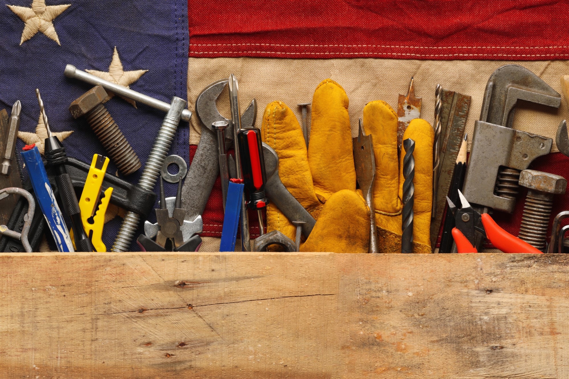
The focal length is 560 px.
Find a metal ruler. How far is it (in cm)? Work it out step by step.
Position in the image: (448, 149)
Opposite edges: (433, 250), (457, 93)
Size in pixels = √((457 − 433)² + (250 − 93)²) = 159 px
True size ≈ 11.5 cm
Distance from the camera = focal length × true size / size in pixels = 560 × 11.5 / 159 = 40.5 cm
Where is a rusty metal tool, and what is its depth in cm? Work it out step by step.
Position in the image: (503, 139)
Opposite edges: (478, 250), (524, 68)
Size in pixels = √((524 − 478)² + (250 − 68)²) = 188 px
True size ≈ 13.3 cm
Distance from the camera = focal length × true size / size in pixels = 560 × 13.3 / 188 = 39.6 cm
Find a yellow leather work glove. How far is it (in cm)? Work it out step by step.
Position in the image: (319, 173)
Opposite edges: (315, 89), (336, 251)
Size in pixels = √((336 − 315)² + (251 − 89)²) = 163 px
True size ≈ 11.5 cm
Distance from the camera = focal length × true size / size in pixels = 560 × 11.5 / 163 = 39.5 cm
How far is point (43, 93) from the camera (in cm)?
40.1
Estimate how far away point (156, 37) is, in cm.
40.6
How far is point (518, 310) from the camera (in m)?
0.33
